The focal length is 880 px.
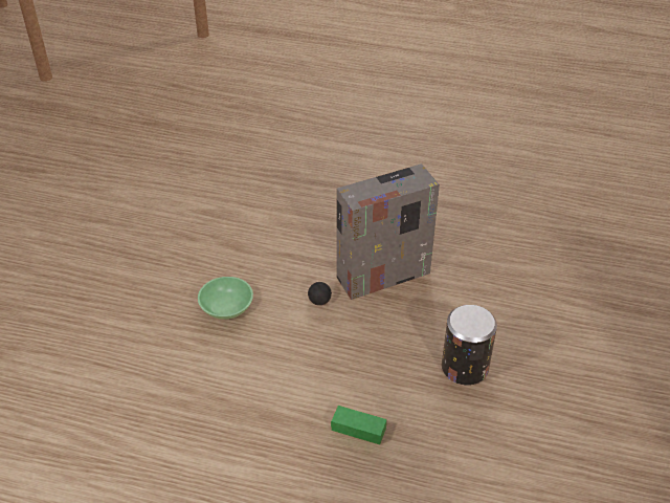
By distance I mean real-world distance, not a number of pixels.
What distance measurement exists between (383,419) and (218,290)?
0.381m

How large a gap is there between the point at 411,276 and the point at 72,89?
920 mm

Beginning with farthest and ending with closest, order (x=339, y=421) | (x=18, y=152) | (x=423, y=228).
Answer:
(x=18, y=152), (x=423, y=228), (x=339, y=421)

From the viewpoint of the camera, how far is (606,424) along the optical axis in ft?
4.261

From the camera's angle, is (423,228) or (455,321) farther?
(423,228)

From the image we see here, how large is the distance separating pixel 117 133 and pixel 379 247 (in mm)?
697

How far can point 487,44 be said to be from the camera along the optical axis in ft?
6.831

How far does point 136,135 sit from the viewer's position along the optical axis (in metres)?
1.819

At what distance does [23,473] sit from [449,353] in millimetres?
635

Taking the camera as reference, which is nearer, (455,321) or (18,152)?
(455,321)

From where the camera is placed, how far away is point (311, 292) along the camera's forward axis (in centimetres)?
145.1

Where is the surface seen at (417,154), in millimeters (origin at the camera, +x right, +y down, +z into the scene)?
(166, -195, 1773)

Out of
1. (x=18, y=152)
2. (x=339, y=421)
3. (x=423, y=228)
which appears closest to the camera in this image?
(x=339, y=421)

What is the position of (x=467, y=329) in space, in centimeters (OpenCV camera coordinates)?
(19.4, 11.4, 128.9)

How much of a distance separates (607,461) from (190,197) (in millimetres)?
885

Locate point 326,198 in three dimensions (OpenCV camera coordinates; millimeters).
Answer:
(-17, -101, 1674)

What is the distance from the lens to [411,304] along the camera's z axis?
4.840 ft

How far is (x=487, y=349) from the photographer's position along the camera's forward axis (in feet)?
4.263

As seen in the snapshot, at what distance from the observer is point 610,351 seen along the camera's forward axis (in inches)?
55.14

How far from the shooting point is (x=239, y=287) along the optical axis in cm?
148.2

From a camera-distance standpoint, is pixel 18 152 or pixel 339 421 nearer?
pixel 339 421

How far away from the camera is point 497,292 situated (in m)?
1.494

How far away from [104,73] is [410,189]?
3.056 feet
